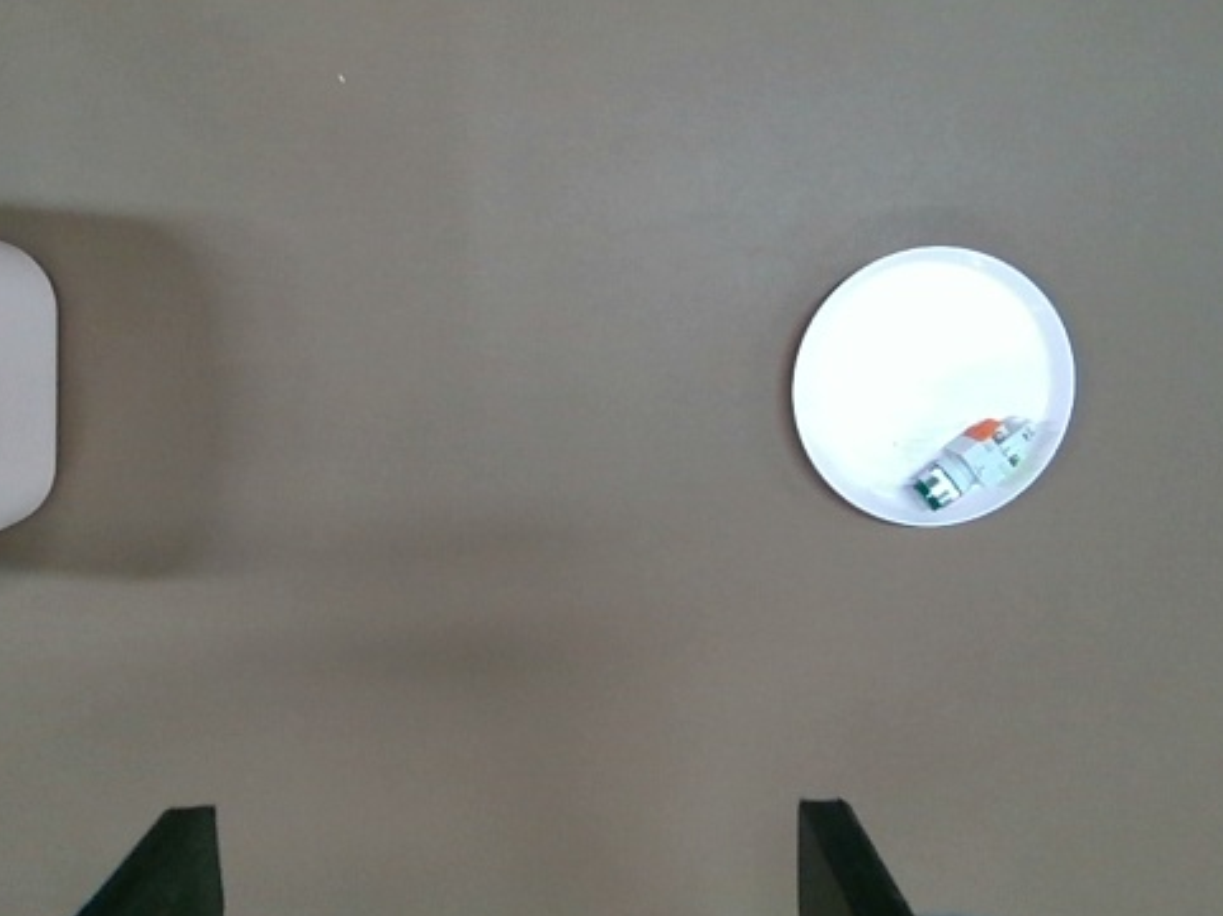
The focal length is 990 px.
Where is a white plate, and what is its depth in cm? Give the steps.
Position in the image: (932, 343)
Endpoints: (832, 487), (1033, 286)
Apparent size = √((1033 - 832)² + (487 - 286)²) = 284 px
Actual size ≈ 18.5 cm
Distance = focal length × actual size / apparent size = 990 × 18.5 / 284 = 64.5 cm
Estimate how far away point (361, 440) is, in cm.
68.5
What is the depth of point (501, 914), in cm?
72.8
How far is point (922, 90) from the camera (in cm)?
63.9
